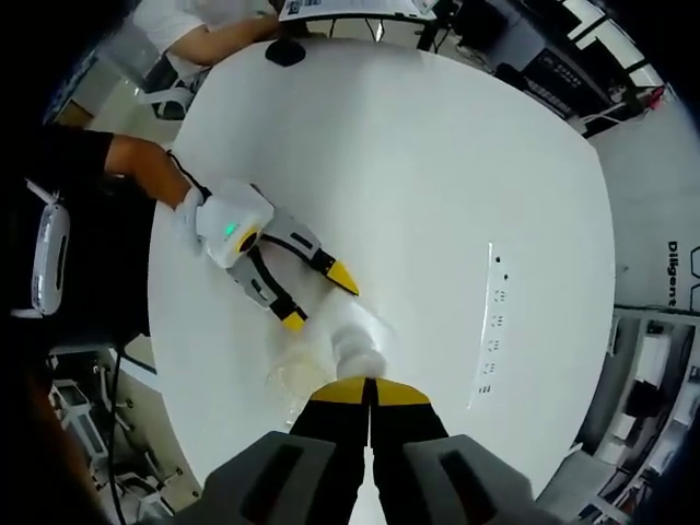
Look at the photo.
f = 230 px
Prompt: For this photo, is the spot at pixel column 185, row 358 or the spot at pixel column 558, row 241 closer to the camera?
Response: the spot at pixel column 185, row 358

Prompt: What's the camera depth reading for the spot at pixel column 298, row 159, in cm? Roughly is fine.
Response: about 29 cm

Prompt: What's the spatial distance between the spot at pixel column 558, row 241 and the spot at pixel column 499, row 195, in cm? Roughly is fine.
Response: about 19 cm

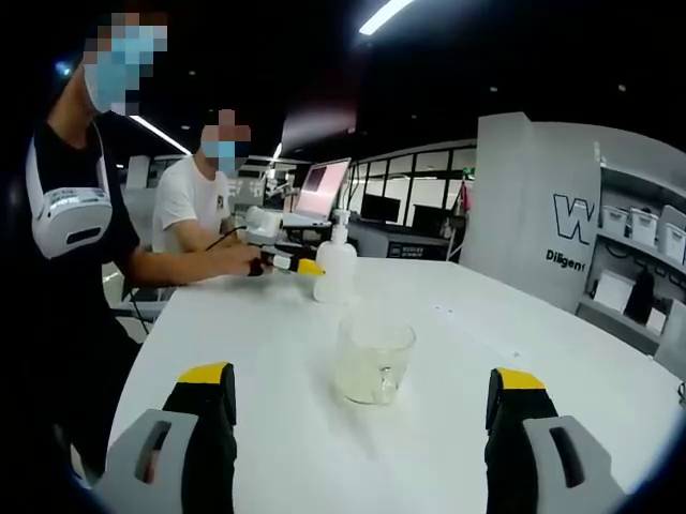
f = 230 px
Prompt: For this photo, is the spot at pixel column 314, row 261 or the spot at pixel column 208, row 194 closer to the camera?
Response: the spot at pixel column 314, row 261

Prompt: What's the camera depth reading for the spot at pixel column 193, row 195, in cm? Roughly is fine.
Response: about 59 cm

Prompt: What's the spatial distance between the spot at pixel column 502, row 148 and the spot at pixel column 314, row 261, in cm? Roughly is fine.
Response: about 282 cm

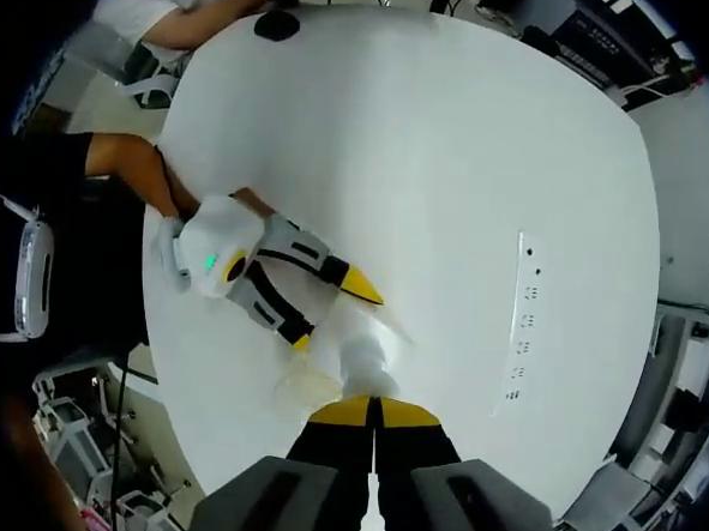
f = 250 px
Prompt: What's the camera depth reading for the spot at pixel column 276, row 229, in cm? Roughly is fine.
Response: about 21 cm

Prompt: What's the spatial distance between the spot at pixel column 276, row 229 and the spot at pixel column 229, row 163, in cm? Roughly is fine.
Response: about 16 cm

